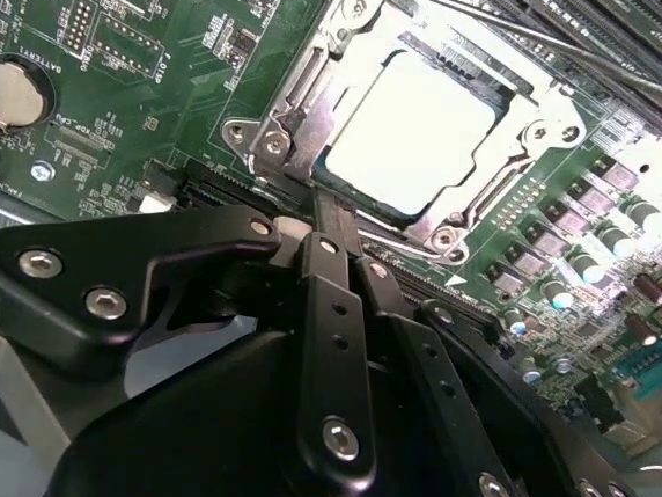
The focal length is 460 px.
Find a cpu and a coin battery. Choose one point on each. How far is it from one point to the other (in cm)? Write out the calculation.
Cpu: at (420, 126), depth ≈ 14.2 cm
Coin battery: at (9, 92), depth ≈ 14.0 cm
Gap in the image plane ≈ 12.8 cm
Depth gap = 14.2 - 14.0 = 0.2 cm
Straight-line distance = sqrt(gap in the image plane^2 + depth gap^2) = sqrt(12.8^2 + 0.2^2) = 12.8 cm
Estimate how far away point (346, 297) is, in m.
0.098
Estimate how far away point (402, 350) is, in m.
0.092
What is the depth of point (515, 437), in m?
0.092
